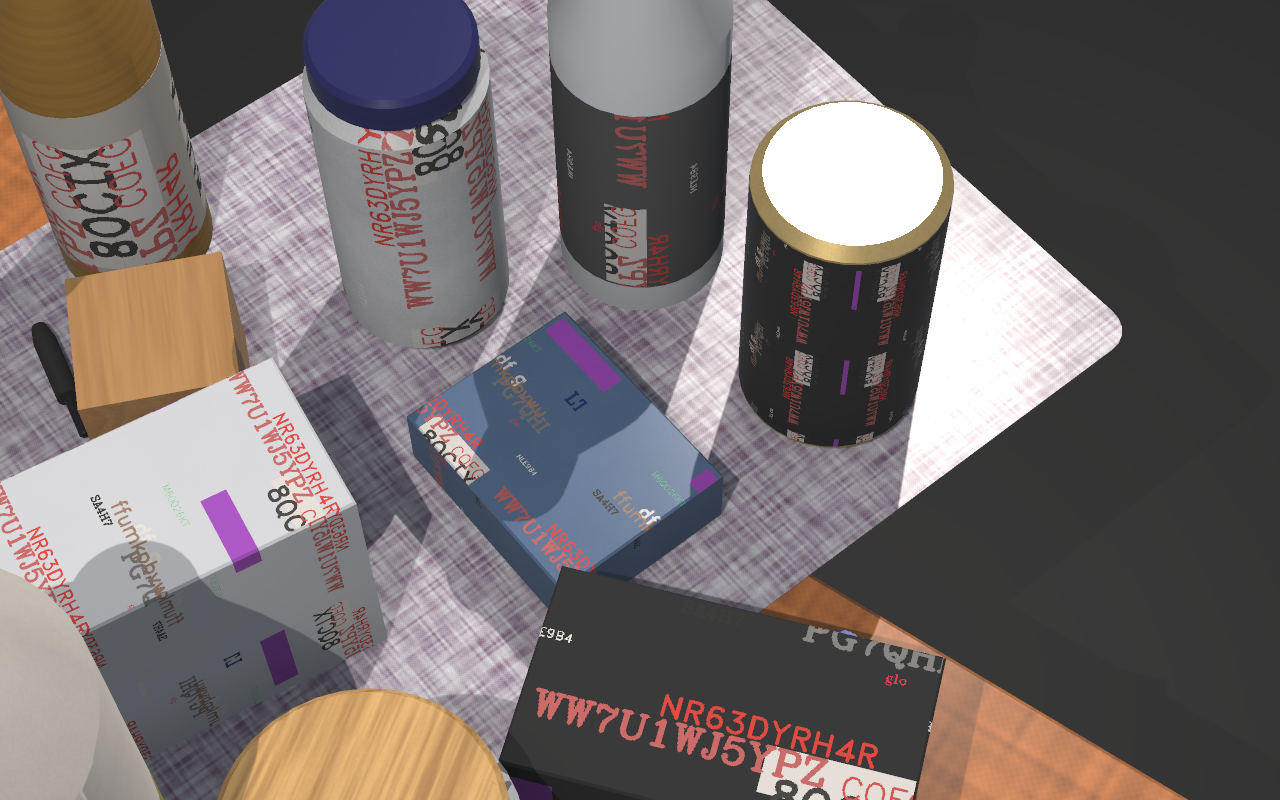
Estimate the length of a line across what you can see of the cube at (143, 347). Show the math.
Physical size ≈ 5.9 cm
Edges: (73, 360), (243, 330)
Apparent size = √((243 − 73)² + (360 − 330)²) = 173 px
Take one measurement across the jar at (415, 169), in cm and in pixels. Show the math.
Physical size ≈ 6.0 cm
Edges: (321, 179), (498, 162)
Apparent size = √((498 − 321)² + (179 − 162)²) = 178 px
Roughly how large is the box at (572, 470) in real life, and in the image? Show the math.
Physical size ≈ 9.2 cm
Edges: (481, 367), (653, 562)
Apparent size = √((653 − 481)² + (562 − 367)²) = 260 px
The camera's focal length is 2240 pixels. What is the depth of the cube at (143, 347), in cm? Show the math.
Distance = focal length × physical size / apparent size = 2240 × 5.9 / 173 = 76.4 cm
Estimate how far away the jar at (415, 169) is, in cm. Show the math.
Distance = focal length × physical size / apparent size = 2240 × 6.0 / 178 = 75.5 cm
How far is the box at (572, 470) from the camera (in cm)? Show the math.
Distance = focal length × physical size / apparent size = 2240 × 9.2 / 260 = 79.3 cm
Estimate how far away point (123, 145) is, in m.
0.772
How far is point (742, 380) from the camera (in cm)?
80.8
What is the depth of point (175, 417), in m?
0.702
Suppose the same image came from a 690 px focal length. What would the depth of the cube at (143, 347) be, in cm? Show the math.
Distance = focal length × physical size / apparent size = 690 × 5.9 / 173 = 23.5 cm
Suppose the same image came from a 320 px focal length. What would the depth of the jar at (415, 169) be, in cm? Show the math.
Distance = focal length × physical size / apparent size = 320 × 6.0 / 178 = 10.8 cm
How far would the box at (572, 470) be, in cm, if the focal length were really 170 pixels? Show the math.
Distance = focal length × physical size / apparent size = 170 × 9.2 / 260 = 6.0 cm
